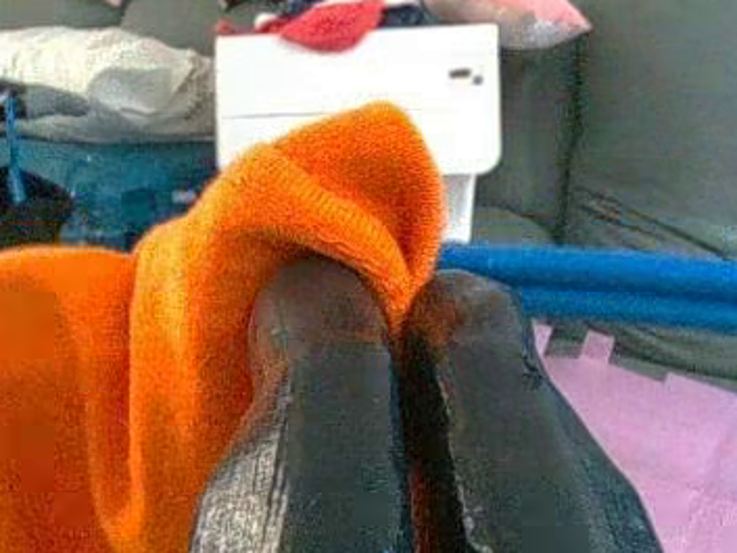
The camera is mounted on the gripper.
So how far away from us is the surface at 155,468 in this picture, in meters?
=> Approx. 0.10 m.
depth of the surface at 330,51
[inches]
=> Approx. 41 in.
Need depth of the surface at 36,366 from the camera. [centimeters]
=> Approx. 12 cm.
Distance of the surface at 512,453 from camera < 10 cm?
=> Yep.
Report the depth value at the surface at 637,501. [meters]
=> Approx. 0.07 m.
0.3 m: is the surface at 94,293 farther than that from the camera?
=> Nope.
